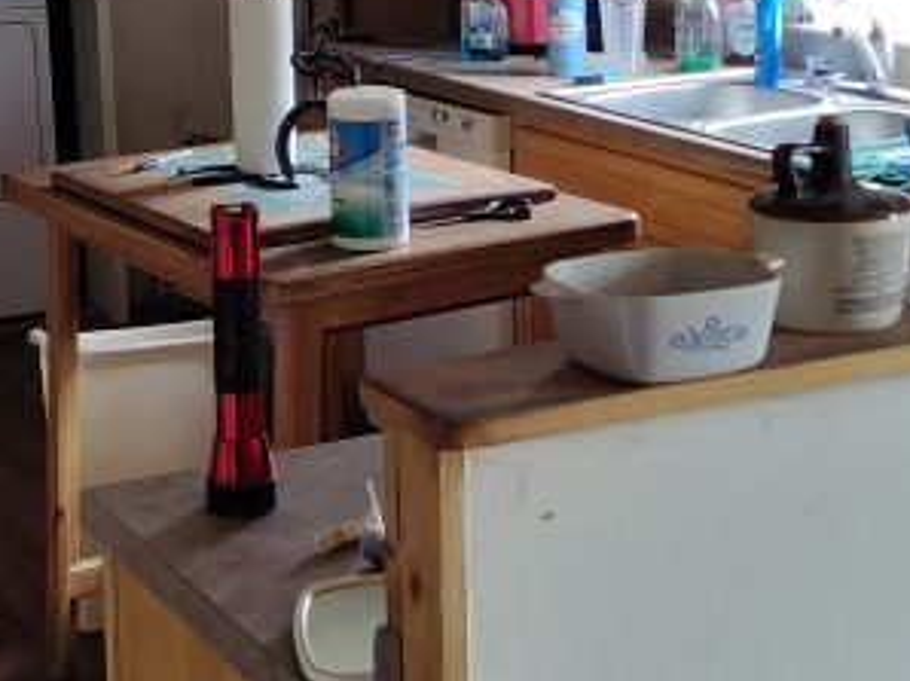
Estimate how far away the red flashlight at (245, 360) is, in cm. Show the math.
Edges: (241, 203), (240, 520)
Real size ≈ 29.9 cm
Size in the image = √((241 − 240)² + (520 − 203)²) = 317 px
Focal length ≈ 2160 px
Distance from the camera = focal length × real size ÷ size in the image = 2160 × 29.9 ÷ 317 = 203.7 cm
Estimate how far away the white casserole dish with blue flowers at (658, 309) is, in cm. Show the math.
Edges: (535, 289), (779, 289)
Real size ≈ 16.7 cm
Size in the image = 779 − 535 = 244 px
Distance from the camera = focal length × real size ÷ size in the image = 2160 × 16.7 ÷ 244 = 147.8 cm
